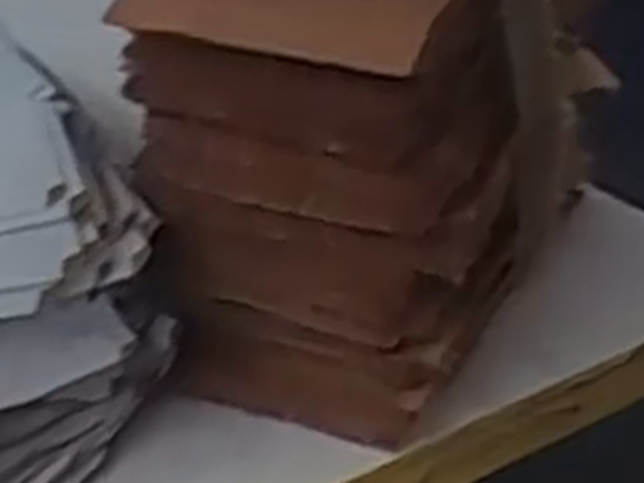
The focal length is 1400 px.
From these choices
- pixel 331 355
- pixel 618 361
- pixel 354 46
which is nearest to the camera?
pixel 354 46

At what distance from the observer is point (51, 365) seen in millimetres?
558

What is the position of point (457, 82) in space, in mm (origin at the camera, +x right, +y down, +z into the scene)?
(54, -64, 567)

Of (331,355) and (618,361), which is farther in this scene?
(618,361)

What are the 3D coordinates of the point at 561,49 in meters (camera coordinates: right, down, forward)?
(0.107, -0.086, 0.638)

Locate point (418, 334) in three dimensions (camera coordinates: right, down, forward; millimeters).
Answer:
(40, 39, 590)

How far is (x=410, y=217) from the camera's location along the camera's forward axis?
0.568 meters

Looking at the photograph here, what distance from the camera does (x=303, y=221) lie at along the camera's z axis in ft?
1.931

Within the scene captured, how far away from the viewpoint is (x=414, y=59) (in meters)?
0.533

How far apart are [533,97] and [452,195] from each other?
8.4cm

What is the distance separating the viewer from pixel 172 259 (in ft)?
2.035

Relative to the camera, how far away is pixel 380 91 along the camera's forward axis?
1.797 feet

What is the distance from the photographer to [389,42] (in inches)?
21.35

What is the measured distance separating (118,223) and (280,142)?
0.078 meters

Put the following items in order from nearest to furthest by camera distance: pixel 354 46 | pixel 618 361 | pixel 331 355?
pixel 354 46
pixel 331 355
pixel 618 361

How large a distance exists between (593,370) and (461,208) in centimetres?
13.9

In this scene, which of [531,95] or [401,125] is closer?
[401,125]

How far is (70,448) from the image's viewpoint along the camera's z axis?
1.983ft

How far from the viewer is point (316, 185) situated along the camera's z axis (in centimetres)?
58.1

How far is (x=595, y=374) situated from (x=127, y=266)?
0.234 meters

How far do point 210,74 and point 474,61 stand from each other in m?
0.108

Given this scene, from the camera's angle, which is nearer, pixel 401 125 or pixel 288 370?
pixel 401 125

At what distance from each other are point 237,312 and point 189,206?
0.053 meters
